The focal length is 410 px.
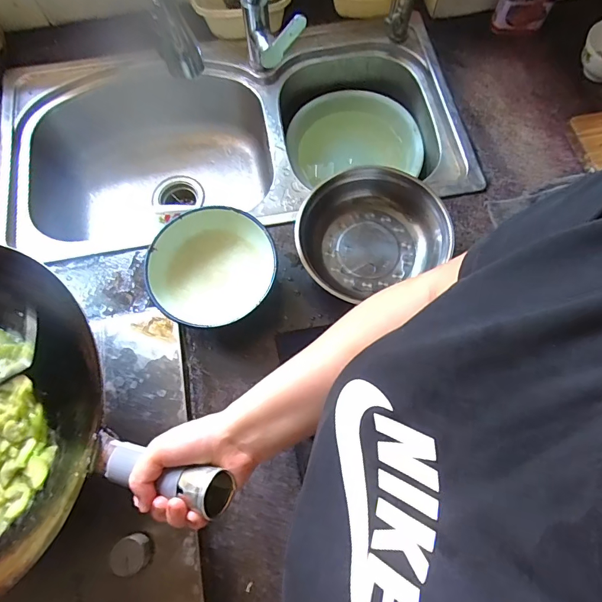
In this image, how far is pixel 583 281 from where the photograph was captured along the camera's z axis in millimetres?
179

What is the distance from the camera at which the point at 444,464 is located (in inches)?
7.79

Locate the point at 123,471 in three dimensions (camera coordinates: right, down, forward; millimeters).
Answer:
(-152, 146, 350)

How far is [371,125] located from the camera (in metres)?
0.870

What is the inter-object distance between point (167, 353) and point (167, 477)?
28.7cm

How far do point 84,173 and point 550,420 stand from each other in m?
0.941

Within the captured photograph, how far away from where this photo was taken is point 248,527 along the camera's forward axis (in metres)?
0.519

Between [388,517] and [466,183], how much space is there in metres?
0.607

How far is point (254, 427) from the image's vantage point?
1.059 ft

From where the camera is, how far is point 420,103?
78.5 centimetres

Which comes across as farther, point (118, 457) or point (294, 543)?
point (118, 457)

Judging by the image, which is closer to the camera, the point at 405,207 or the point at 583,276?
the point at 583,276

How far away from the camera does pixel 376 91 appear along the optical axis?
84.8 cm

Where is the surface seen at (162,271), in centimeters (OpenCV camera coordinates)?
(-20.7, -4.5, 61.4)

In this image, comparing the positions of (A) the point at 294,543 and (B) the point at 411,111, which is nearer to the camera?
(A) the point at 294,543

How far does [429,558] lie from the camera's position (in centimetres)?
17.9

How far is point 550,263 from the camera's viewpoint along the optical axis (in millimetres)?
196

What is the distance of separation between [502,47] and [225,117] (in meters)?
0.561

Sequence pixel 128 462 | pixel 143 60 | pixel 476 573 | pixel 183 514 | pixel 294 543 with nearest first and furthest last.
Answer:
pixel 476 573, pixel 294 543, pixel 183 514, pixel 128 462, pixel 143 60

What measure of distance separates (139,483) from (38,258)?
0.527 meters

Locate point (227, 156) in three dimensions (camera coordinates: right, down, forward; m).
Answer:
(-0.164, -0.323, 0.917)

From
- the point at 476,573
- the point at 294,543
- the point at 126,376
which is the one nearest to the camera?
the point at 476,573

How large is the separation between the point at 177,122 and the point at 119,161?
5.99 inches
